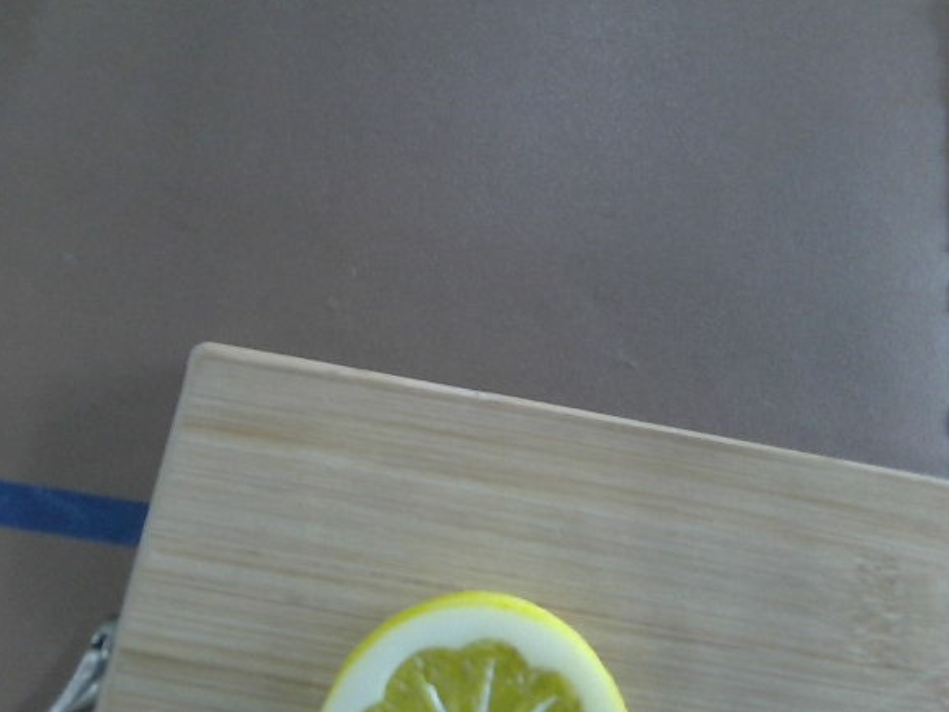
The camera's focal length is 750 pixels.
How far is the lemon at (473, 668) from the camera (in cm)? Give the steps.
Real span ~ 4.8 cm
Endpoints: (342, 668), (606, 668)
Span in the image = 606 - 342 = 264 px
Distance = focal length * real span / span in the image = 750 * 4.8 / 264 = 13.6 cm
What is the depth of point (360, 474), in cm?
16.2
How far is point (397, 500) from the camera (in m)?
0.161
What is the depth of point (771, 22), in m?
0.215
